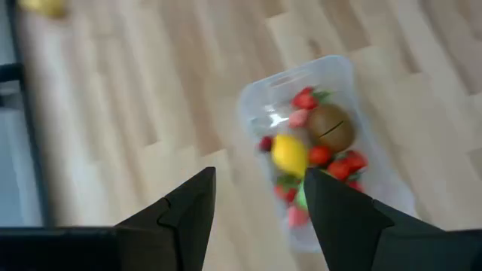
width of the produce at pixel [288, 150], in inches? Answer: 1.9 inches, roughly.
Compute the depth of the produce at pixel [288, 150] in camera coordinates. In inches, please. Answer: It's roughly 12.2 inches from the lens.
